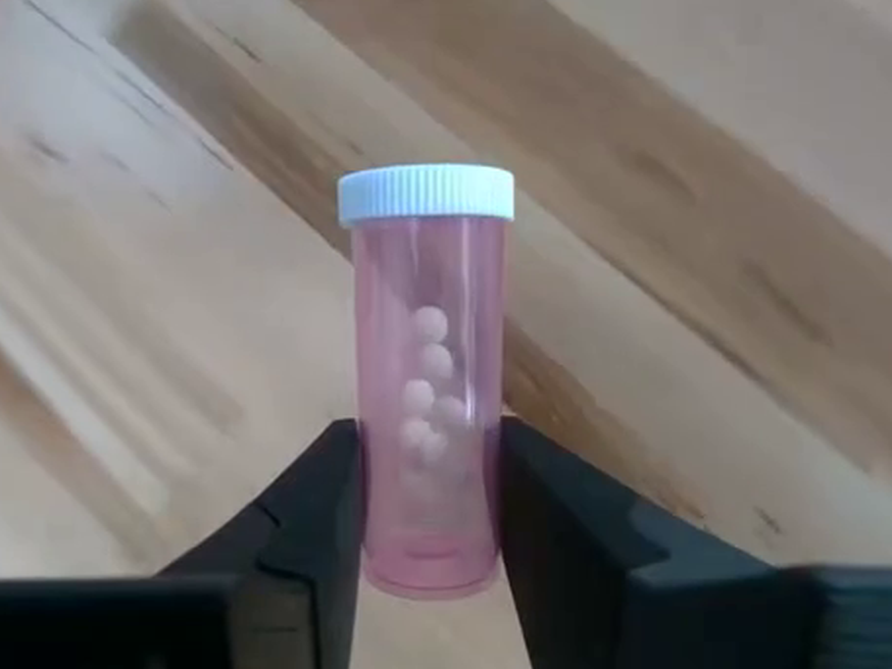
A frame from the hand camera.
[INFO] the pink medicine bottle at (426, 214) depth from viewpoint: 91 millimetres
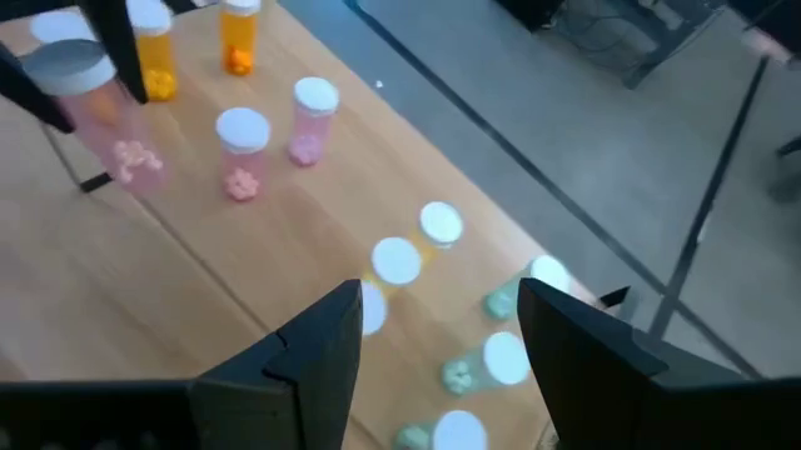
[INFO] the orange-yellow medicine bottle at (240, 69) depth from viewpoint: 304 millimetres
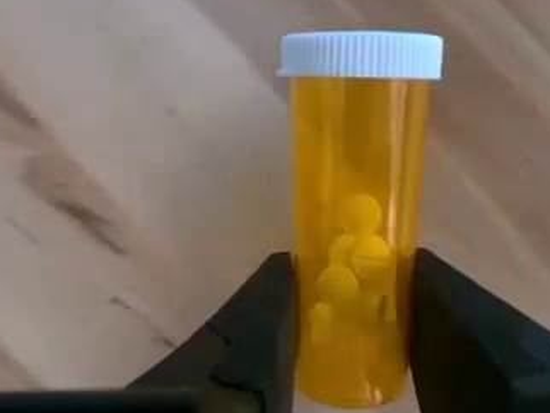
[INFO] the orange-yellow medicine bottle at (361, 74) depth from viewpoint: 88 millimetres
